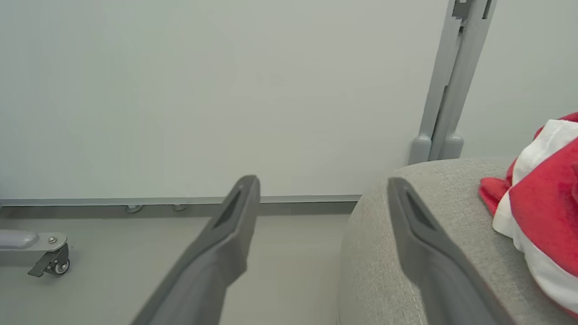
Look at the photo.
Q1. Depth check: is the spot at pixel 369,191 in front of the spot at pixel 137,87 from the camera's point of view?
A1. Yes

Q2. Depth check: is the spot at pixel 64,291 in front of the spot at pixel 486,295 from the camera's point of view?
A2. No

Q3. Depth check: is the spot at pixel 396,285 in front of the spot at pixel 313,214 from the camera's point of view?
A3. Yes

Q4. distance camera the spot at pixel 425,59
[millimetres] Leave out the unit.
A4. 553

